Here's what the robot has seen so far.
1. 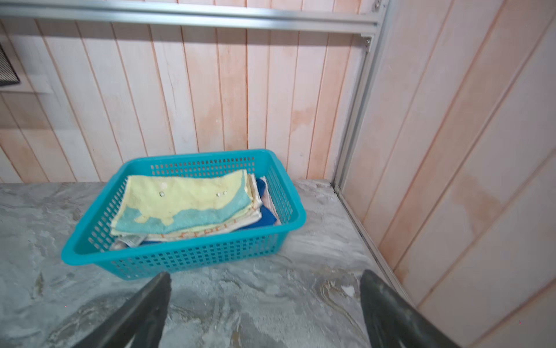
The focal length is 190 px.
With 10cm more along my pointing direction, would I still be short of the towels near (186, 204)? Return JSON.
{"value": true}
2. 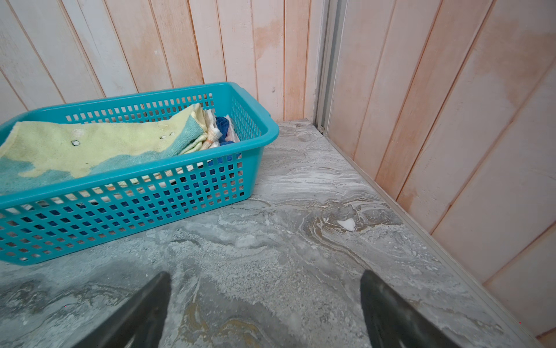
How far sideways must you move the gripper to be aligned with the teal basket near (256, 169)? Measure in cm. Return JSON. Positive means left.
{"left_cm": 0.9}
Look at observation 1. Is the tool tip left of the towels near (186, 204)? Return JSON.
{"value": false}
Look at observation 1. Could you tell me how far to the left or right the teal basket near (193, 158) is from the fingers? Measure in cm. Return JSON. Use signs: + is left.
{"left_cm": 17.2}
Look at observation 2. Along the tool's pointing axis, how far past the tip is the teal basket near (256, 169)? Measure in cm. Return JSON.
{"value_cm": 16.0}
